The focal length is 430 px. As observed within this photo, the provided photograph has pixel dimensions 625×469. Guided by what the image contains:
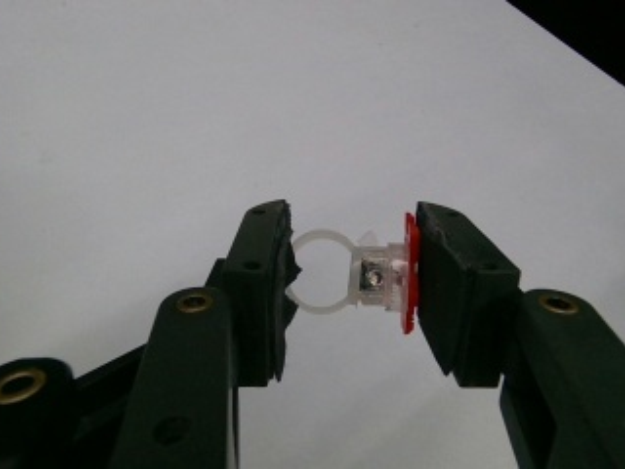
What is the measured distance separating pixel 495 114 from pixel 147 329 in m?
0.27

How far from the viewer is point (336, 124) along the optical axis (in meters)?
0.27

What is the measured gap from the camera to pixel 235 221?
211mm

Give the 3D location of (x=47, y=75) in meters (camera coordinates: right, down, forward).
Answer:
(-0.150, -0.090, 0.243)

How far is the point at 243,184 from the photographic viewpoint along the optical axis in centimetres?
22.4

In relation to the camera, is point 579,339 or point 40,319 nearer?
point 579,339

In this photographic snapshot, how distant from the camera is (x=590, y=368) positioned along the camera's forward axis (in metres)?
0.06

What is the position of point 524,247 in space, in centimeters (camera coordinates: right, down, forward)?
(12.0, 0.7, 23.6)

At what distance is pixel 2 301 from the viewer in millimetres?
170

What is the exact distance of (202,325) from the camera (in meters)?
0.07

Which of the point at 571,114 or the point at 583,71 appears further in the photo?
the point at 583,71

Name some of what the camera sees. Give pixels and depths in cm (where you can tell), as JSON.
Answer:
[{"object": "white table", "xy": [151, 118], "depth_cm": 23.9}, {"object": "small clear plastic ring", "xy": [352, 280]}]

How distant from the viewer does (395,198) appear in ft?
0.79

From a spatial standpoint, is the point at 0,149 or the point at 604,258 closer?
the point at 0,149

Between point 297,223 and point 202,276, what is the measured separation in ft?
0.18

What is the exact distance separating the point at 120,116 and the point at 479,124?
0.23 meters

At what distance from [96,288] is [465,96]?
10.65 inches

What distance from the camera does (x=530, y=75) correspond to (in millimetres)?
343
